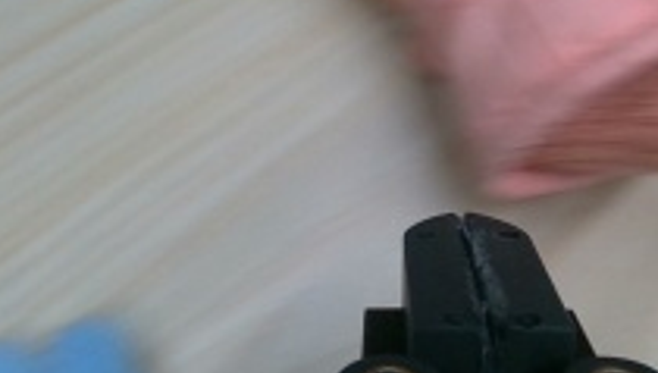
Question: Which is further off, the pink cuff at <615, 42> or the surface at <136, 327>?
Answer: The surface at <136, 327>.

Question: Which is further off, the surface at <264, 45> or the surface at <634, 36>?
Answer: The surface at <264, 45>.

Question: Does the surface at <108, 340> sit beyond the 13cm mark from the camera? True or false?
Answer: True.

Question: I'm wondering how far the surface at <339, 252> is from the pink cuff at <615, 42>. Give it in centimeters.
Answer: About 7.9cm.

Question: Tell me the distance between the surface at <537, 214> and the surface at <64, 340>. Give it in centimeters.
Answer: About 11.8cm.

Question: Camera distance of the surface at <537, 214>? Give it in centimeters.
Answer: About 16.9cm.

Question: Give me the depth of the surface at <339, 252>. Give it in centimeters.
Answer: About 16.8cm.

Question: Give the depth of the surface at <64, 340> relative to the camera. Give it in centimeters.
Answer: About 16.3cm.

